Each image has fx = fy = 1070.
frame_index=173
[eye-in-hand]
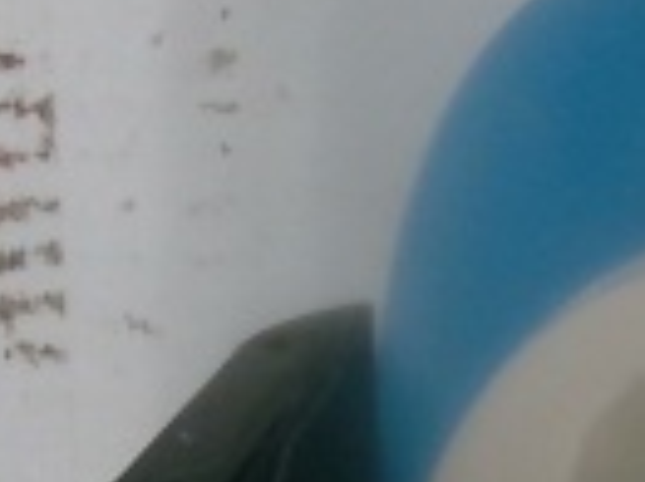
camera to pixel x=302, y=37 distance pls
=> About 0.239 m
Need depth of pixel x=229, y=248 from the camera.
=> About 0.251 m
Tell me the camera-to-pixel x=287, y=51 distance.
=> About 0.241 m
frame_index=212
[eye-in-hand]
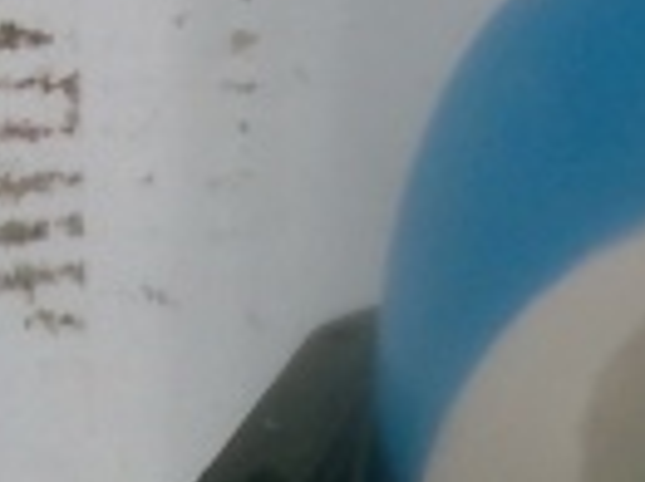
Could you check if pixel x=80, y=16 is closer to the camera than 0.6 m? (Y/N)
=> Y
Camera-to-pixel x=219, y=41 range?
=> About 0.257 m
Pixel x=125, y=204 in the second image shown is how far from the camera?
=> About 0.269 m
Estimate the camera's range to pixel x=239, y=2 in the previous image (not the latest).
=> About 0.243 m
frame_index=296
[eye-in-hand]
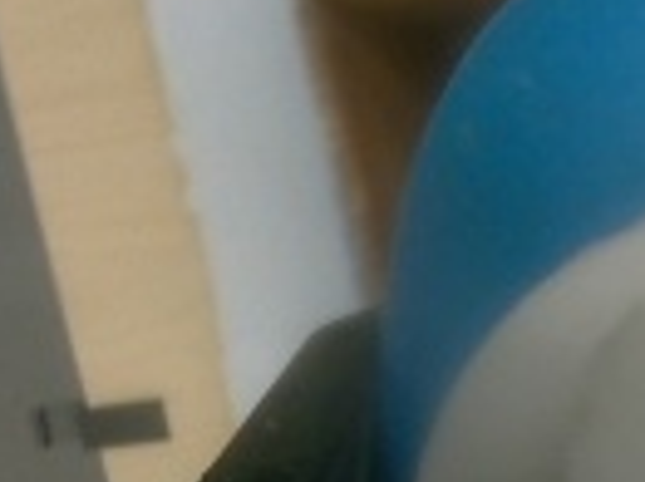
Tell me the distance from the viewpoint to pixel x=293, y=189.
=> About 0.502 m
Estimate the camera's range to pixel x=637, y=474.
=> About 0.057 m
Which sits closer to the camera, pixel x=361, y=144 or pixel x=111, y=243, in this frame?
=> Pixel x=361, y=144
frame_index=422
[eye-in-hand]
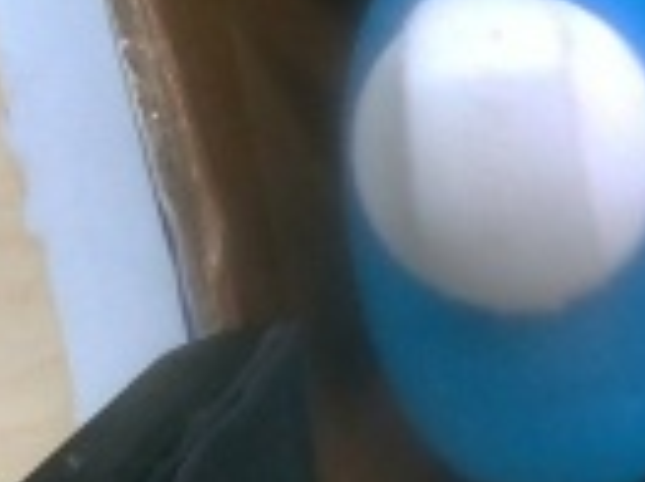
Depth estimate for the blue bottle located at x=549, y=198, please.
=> About 0.103 m
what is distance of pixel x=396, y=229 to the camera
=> About 0.111 m
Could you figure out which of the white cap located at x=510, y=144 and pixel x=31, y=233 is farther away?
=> Pixel x=31, y=233
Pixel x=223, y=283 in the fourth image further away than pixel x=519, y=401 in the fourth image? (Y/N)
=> Y
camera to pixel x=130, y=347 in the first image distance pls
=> About 0.261 m
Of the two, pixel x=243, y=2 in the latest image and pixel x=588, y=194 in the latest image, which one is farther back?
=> Pixel x=243, y=2 in the latest image
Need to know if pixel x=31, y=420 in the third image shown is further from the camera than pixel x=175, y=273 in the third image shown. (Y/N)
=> Y
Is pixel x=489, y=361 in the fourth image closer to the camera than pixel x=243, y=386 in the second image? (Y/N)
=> Y
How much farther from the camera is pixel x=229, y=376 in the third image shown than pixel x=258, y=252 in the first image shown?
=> 0.279 m
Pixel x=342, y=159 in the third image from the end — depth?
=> About 0.250 m
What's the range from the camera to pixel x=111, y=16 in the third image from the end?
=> About 0.264 m
